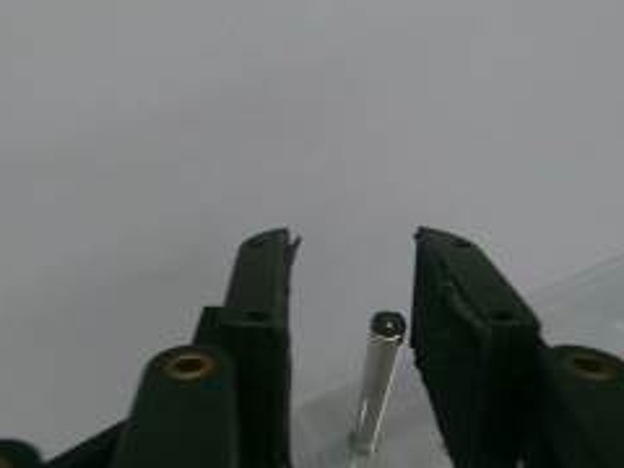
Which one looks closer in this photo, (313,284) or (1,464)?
(1,464)

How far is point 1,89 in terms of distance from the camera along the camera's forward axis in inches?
7.89

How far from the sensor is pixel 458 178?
0.628ft

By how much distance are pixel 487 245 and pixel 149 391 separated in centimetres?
13.7

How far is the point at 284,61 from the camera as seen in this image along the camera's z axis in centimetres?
21.3

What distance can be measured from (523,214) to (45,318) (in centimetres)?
15.1

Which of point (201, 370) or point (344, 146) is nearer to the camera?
point (201, 370)

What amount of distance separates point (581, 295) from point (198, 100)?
0.142m

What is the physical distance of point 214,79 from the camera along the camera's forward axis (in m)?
0.207

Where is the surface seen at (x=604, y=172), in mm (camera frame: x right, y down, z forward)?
(100, -21, 196)

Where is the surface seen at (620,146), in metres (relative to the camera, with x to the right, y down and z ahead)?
(0.108, -0.031, 0.201)

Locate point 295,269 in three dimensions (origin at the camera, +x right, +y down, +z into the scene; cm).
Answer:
(-0.5, 1.1, 17.2)

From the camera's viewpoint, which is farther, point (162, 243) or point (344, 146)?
point (344, 146)

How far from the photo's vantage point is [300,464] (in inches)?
5.70

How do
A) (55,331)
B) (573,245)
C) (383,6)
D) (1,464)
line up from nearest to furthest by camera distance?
(1,464)
(55,331)
(573,245)
(383,6)

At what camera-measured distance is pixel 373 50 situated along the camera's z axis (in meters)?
0.218

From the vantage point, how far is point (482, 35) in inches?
8.87

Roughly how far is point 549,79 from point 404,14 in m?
0.062

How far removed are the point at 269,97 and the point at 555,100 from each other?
0.345ft

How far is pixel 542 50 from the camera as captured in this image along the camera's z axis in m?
0.223

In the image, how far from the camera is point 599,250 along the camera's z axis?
18.0 centimetres

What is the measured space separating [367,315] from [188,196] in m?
0.069

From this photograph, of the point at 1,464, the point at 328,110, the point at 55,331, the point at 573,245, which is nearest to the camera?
the point at 1,464
